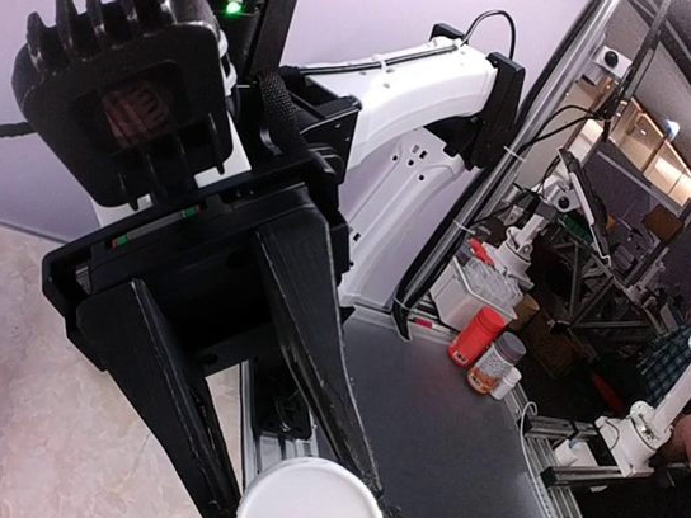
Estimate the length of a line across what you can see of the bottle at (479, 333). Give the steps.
Physical span ≈ 11.5 cm
Endpoints: (453, 361), (498, 313)
Apparent span = √((498 − 453)² + (361 − 313)²) = 66 px
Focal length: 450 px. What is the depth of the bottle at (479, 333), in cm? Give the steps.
Distance = focal length × physical span / apparent span = 450 × 11.5 / 66 = 78.4 cm
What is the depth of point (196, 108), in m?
0.079
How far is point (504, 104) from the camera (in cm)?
33.7
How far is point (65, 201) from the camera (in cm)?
59.8
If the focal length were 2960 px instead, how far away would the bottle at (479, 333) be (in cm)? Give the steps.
Distance = focal length × physical span / apparent span = 2960 × 11.5 / 66 = 515.8 cm
